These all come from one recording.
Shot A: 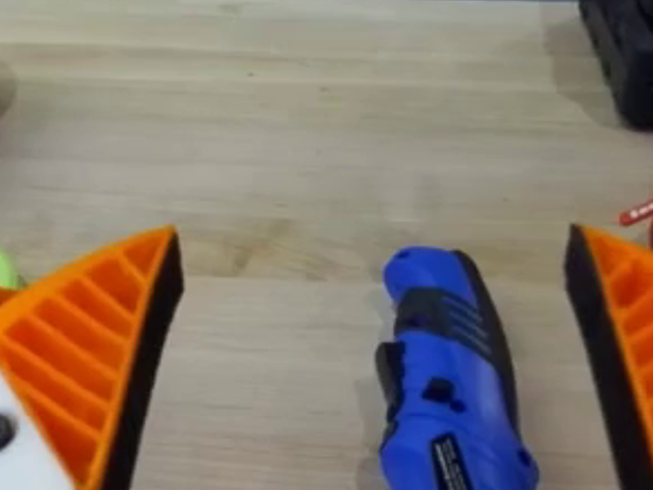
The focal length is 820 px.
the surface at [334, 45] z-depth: 577 millimetres
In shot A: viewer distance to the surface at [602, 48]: 528 millimetres
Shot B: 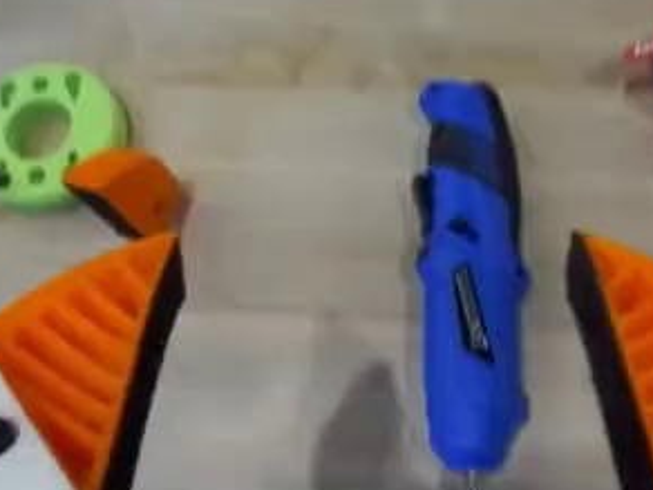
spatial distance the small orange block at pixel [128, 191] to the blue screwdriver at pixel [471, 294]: 171 millimetres
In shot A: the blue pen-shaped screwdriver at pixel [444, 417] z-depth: 294 millimetres
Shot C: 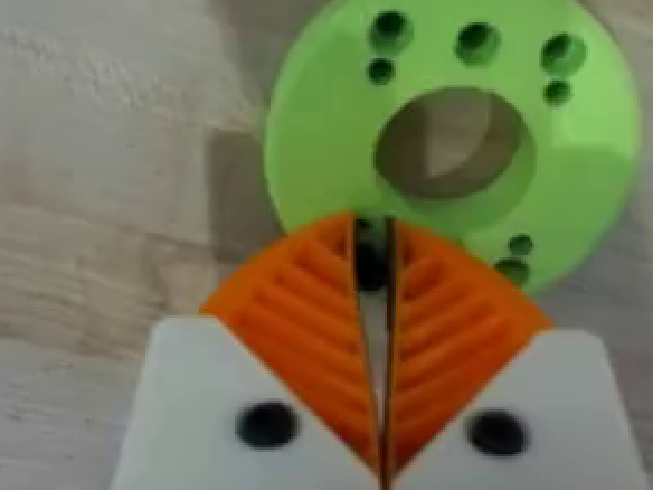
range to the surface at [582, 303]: 233 millimetres
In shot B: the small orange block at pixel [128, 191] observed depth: 398 millimetres
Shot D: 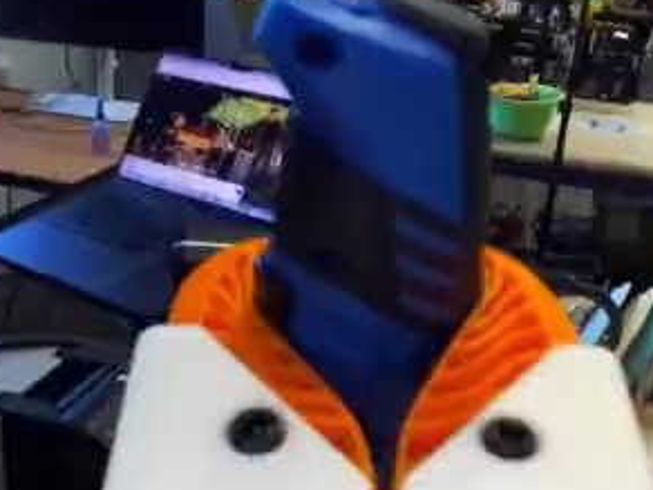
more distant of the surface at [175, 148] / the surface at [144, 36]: the surface at [144, 36]
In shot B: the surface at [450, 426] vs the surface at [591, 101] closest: the surface at [450, 426]
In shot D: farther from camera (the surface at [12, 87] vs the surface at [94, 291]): the surface at [12, 87]
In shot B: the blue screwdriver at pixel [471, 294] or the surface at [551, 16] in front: the blue screwdriver at pixel [471, 294]
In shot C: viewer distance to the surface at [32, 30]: 194 millimetres
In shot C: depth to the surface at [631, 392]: 250 millimetres
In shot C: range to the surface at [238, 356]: 155 millimetres
